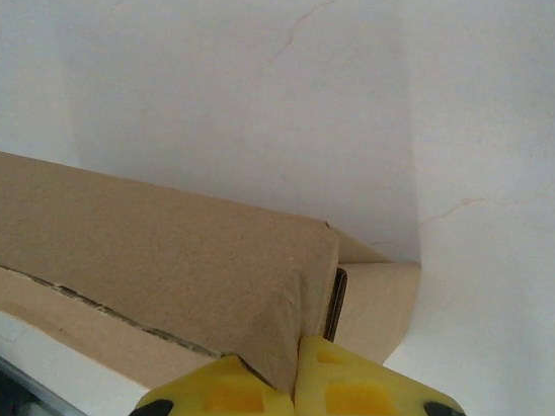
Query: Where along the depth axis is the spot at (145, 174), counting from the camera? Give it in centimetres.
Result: ~34.2 cm.
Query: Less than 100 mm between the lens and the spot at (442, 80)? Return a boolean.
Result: False
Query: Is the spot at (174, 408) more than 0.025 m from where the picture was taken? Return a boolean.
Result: True
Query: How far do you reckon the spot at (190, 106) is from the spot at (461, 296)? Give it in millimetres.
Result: ~241 mm.
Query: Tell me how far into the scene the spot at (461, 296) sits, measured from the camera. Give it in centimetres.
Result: ~22.7 cm.
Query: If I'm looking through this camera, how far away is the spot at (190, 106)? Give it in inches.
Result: ~12.7 in.
